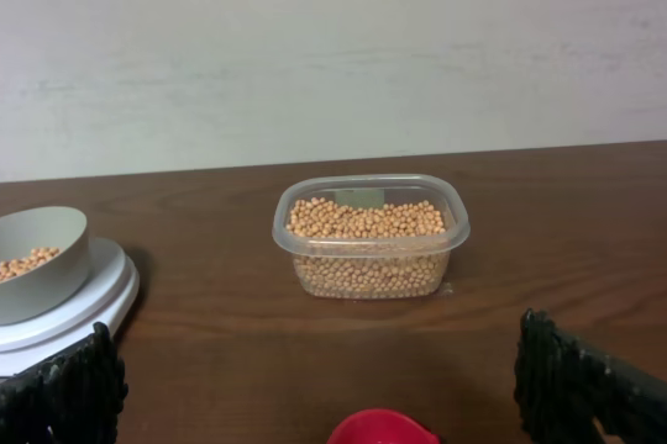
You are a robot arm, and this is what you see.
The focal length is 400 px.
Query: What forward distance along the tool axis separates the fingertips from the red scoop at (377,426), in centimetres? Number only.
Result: 8.0
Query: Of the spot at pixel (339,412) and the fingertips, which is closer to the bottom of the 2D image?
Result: the spot at pixel (339,412)
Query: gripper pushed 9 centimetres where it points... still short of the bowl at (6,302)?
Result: yes
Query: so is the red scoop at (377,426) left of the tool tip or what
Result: no
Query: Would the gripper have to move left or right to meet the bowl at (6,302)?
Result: left
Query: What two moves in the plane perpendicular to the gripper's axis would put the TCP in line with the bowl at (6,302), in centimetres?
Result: left: 21.8, then down: 10.2
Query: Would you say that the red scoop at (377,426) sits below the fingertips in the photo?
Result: yes
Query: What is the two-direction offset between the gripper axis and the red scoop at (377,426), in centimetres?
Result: right: 3.7, then down: 12.2
